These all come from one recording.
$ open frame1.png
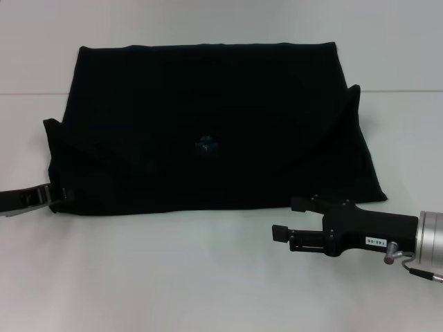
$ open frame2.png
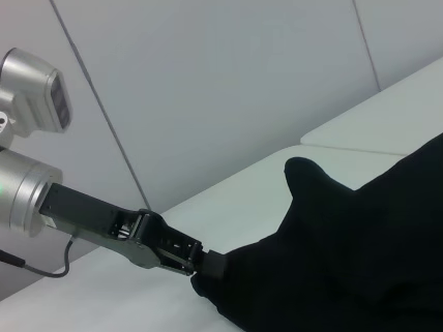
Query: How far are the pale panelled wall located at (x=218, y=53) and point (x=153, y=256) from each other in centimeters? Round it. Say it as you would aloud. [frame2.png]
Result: forty-five centimetres
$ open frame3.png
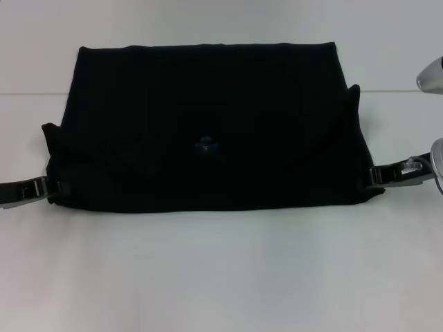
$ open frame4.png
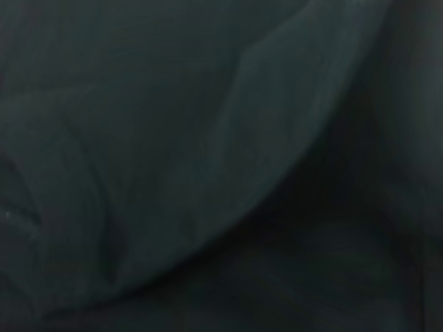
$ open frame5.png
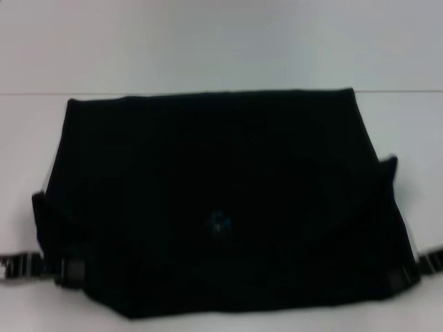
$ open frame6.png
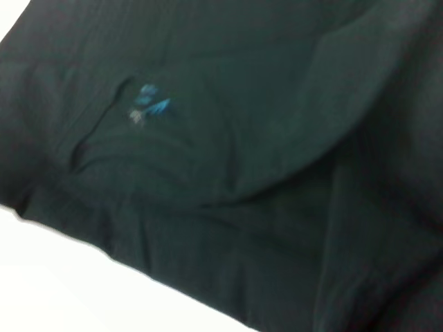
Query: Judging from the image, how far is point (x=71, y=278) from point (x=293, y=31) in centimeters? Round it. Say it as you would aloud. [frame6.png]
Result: twenty-seven centimetres
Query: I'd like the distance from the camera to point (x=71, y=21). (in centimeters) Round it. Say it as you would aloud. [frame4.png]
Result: thirty-five centimetres
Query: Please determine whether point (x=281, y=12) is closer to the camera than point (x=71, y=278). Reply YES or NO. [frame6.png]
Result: YES
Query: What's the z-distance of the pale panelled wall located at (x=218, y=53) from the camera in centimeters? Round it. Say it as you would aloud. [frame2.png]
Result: eighty-five centimetres
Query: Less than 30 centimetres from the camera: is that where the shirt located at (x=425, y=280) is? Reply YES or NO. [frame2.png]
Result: NO
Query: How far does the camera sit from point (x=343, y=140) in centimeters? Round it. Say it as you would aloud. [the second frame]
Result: seventy-eight centimetres
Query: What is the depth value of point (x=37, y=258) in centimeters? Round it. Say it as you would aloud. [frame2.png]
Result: eighty-one centimetres
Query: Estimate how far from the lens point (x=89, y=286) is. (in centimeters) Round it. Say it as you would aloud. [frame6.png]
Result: thirty-five centimetres
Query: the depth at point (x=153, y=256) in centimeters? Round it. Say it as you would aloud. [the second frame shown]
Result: forty-seven centimetres
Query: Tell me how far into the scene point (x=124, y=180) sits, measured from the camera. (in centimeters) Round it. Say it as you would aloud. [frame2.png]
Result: eighty-three centimetres
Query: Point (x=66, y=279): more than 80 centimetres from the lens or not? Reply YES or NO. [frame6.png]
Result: NO
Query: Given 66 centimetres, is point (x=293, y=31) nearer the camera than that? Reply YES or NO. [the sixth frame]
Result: YES
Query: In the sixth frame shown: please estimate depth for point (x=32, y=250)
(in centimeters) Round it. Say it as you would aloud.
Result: forty-one centimetres
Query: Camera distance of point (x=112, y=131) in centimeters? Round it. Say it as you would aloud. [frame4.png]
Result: thirty centimetres
